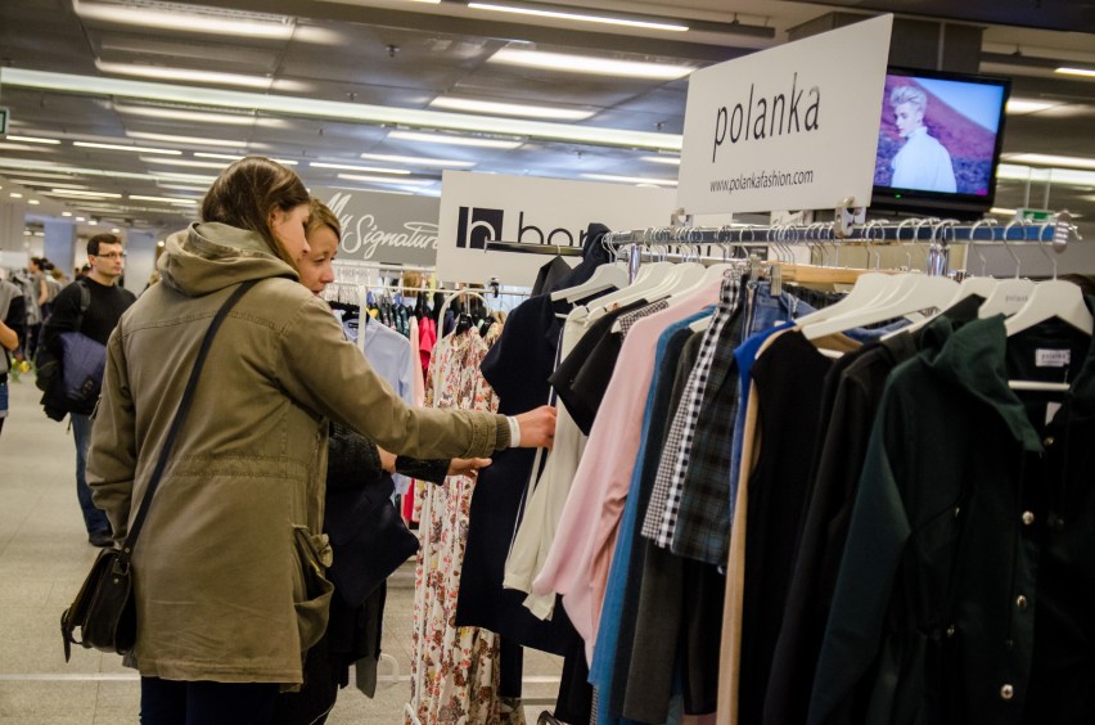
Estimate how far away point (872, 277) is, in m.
2.055
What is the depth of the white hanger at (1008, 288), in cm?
187.1
